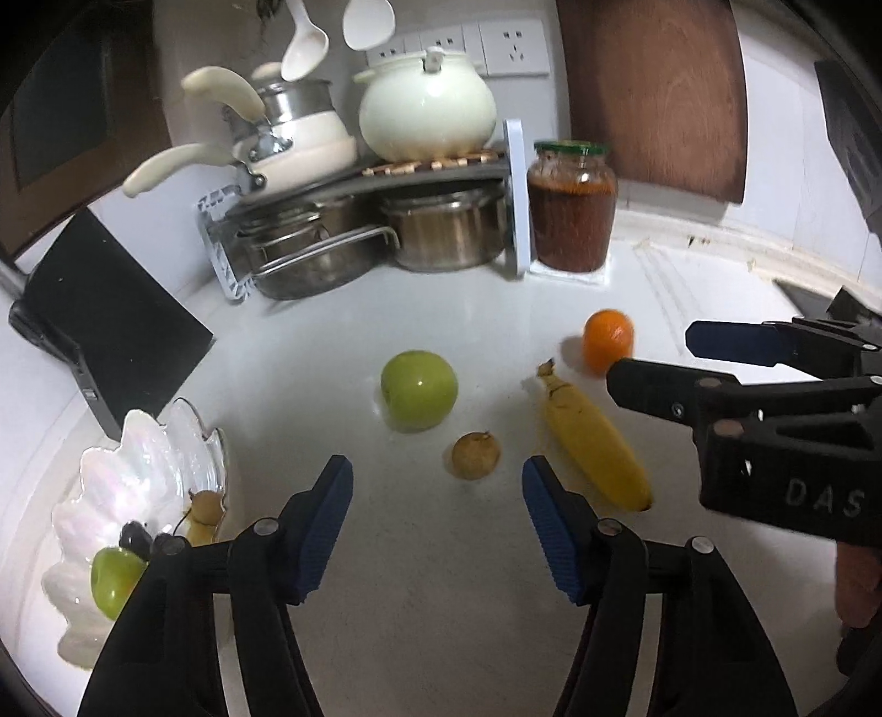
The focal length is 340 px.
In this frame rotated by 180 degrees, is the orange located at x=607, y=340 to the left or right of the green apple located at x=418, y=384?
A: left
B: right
A
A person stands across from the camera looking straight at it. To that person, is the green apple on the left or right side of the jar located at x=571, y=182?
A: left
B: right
B
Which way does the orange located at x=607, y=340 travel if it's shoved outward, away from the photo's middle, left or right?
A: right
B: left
A
